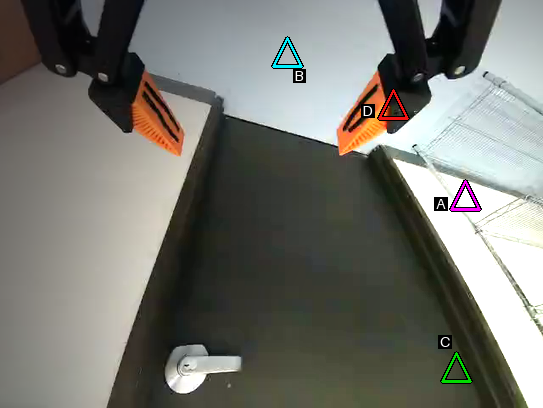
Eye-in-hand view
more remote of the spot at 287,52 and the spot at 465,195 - the spot at 465,195
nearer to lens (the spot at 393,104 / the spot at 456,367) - the spot at 393,104
